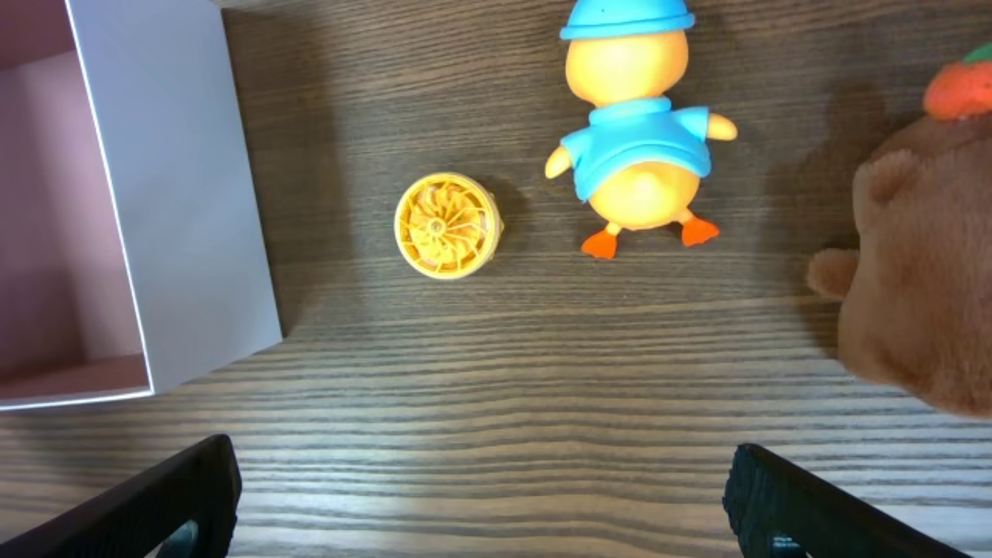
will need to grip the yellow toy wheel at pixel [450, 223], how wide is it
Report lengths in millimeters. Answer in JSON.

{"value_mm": 51}

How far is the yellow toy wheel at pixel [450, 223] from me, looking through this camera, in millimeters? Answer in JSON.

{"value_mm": 241}

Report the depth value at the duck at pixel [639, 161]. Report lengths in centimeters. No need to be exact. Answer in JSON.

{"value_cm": 20}

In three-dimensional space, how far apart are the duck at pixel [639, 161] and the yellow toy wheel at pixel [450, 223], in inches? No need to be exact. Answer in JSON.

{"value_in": 4}

